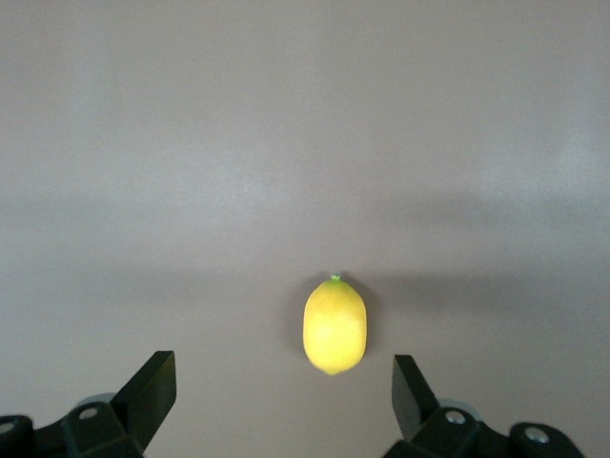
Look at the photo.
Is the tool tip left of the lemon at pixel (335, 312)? yes
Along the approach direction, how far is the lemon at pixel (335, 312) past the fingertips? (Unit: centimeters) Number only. 16.7
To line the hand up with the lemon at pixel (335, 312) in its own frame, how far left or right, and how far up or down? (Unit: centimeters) 3.5 right / 2.4 down
